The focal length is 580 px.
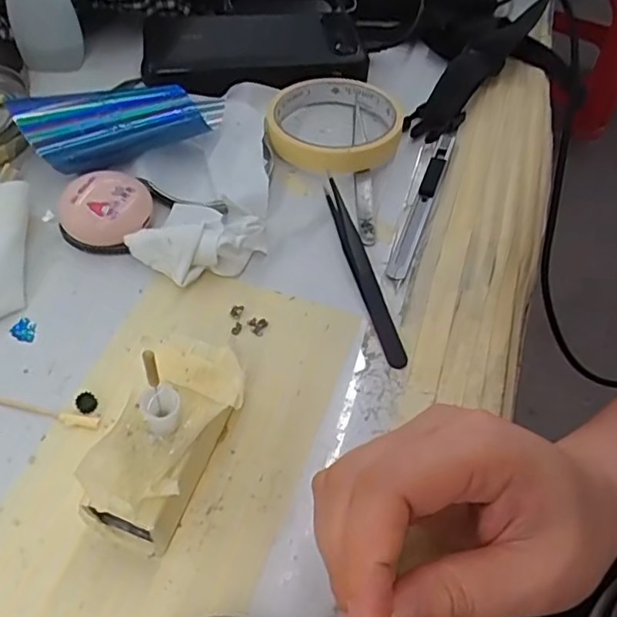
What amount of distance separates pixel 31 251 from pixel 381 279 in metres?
0.192

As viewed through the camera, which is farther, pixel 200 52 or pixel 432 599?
pixel 200 52

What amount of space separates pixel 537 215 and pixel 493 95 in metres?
0.104

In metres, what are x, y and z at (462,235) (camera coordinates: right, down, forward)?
(0.091, -0.043, 0.341)

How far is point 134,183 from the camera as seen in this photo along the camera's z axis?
1.066 ft

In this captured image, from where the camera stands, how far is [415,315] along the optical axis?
0.308 meters

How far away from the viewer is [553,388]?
3.680 feet

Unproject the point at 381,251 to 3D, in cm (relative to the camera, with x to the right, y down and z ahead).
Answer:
(4.2, -3.3, 33.4)

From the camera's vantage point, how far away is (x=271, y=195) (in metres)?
0.347

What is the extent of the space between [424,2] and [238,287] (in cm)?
30.4

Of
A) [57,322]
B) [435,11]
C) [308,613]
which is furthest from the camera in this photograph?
[435,11]

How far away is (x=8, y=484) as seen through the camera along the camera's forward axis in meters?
0.243

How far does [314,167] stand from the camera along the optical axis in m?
0.367

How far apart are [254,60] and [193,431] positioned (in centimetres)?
28.4

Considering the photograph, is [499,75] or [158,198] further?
[499,75]

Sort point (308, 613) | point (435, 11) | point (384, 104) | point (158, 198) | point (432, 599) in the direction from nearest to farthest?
point (432, 599) → point (308, 613) → point (158, 198) → point (384, 104) → point (435, 11)

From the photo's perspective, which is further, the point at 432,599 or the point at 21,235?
the point at 21,235

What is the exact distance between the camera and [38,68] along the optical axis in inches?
16.48

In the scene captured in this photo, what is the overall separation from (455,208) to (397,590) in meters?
0.241

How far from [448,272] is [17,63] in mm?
334

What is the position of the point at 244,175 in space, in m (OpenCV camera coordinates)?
(-0.039, -0.081, 0.355)

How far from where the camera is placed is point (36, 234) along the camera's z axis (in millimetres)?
324

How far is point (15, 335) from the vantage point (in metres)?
0.286
